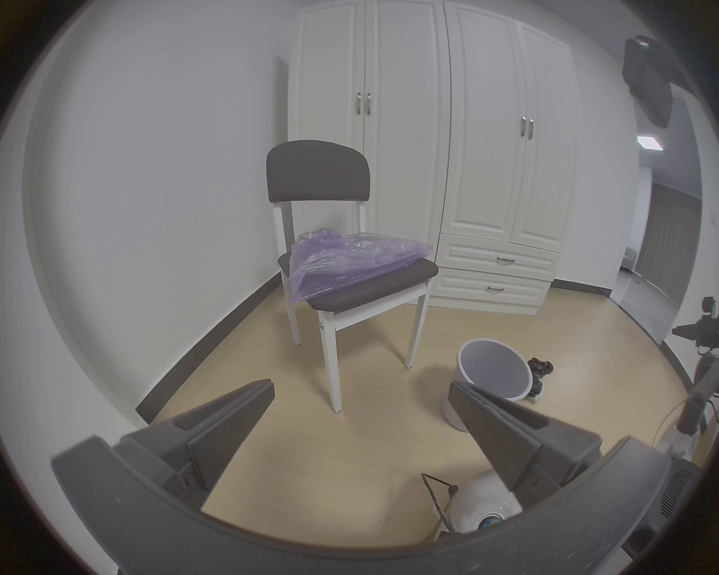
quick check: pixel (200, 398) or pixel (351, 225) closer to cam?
pixel (200, 398)

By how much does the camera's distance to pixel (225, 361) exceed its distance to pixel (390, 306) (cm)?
22.6

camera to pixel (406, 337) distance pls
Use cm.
89.7

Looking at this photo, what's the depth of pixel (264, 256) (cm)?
114.3

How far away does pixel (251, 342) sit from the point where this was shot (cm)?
82.6

